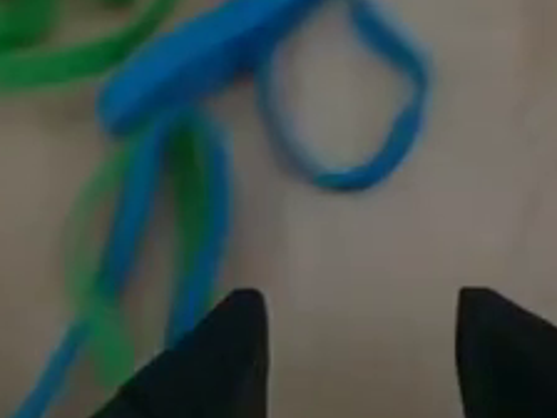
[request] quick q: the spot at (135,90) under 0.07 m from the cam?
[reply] no
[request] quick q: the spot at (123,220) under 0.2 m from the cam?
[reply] yes
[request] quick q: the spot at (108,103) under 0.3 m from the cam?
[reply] yes
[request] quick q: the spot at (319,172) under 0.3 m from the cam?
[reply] yes
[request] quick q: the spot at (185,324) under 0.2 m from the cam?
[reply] yes
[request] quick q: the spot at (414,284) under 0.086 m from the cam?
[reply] no
